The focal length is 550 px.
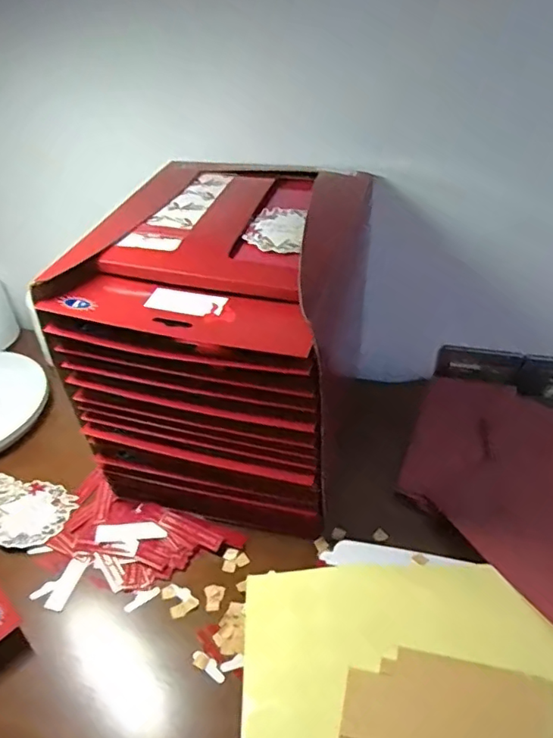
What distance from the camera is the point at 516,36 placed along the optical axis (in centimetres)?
59.2

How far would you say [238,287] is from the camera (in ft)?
1.297

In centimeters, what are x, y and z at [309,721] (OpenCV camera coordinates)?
(2.0, 21.6, 33.8)

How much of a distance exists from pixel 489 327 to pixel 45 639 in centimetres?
60.0

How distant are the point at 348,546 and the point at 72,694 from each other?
224 mm

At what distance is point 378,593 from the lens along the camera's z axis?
1.310 ft

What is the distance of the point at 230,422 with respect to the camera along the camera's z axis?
1.327ft

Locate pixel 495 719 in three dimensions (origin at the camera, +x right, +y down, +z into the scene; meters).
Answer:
(0.133, 0.212, 0.335)

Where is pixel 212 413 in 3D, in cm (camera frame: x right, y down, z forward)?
(-4.7, 3.2, 40.2)

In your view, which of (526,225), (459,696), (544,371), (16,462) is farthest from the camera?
(526,225)

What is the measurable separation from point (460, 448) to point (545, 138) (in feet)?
1.273

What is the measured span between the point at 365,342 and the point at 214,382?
32.3 centimetres

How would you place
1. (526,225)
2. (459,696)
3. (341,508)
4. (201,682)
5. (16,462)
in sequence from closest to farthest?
(459,696)
(201,682)
(341,508)
(16,462)
(526,225)

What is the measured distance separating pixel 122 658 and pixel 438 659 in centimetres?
22.3

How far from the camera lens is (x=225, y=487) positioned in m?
0.451

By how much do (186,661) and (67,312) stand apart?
26.3 cm

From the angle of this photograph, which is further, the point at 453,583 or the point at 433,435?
the point at 433,435

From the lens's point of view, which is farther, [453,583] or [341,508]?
[341,508]

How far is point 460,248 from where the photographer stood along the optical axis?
67.4 cm

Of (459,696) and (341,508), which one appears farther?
(341,508)

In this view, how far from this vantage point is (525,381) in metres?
0.610

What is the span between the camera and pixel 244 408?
0.395m

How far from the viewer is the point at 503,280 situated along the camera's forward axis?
2.311 feet
